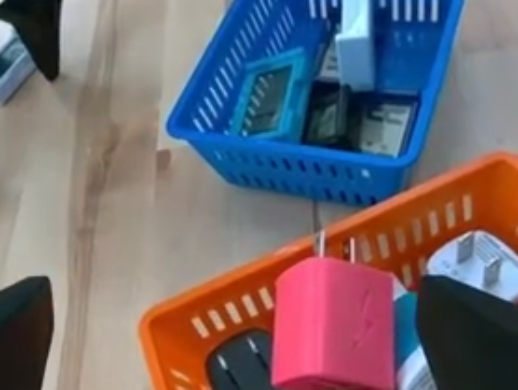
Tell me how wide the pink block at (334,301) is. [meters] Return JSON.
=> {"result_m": 0.04}
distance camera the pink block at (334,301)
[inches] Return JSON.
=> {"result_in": 7}
